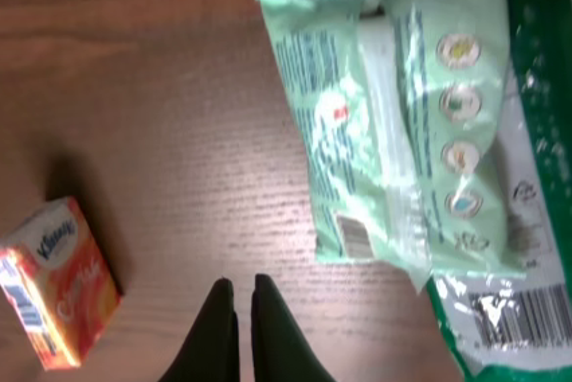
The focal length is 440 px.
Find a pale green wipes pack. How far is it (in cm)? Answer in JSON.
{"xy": [392, 77], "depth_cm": 14.8}
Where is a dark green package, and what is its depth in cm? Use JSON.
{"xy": [563, 330], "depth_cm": 18.2}
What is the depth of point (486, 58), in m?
0.14
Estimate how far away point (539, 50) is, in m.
0.15
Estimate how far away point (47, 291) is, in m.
0.21
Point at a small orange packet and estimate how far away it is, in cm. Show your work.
Position in the image: (46, 262)
Opposite edges: (16, 310), (104, 262)
Size in pixels = sqrt((104 - 16)**2 + (310 - 262)**2) = 100 px
Physical size ~ 5.1 cm
Distance = focal length * physical size / size in pixels = 440 * 5.1 / 100 = 22.4 cm
